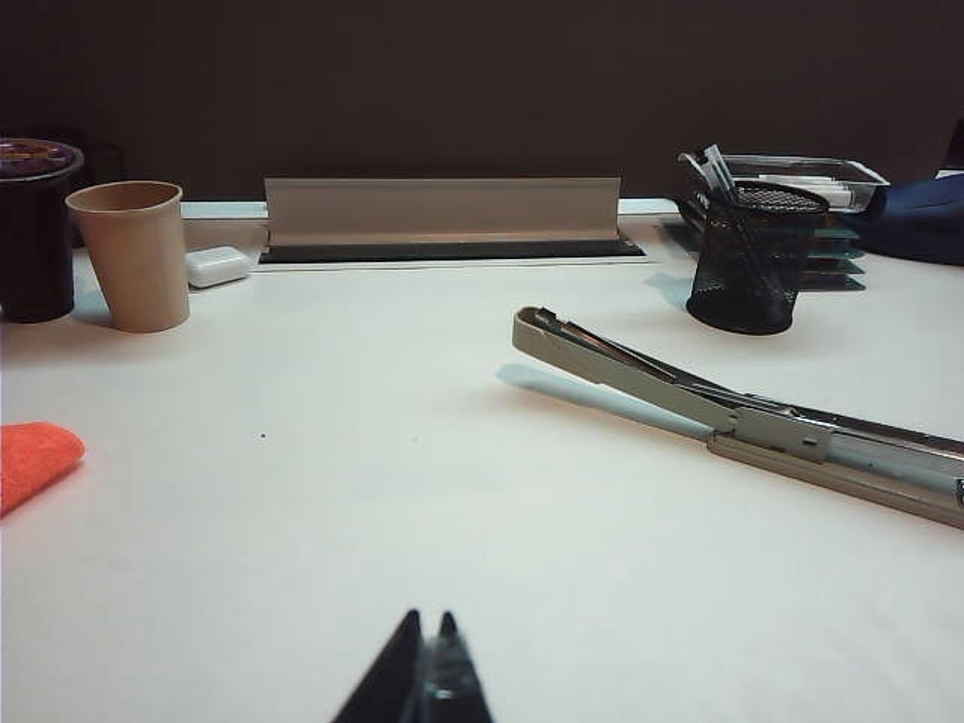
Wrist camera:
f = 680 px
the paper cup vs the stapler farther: The paper cup.
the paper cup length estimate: 0.11 m.
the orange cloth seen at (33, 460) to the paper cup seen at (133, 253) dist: 0.19 m.
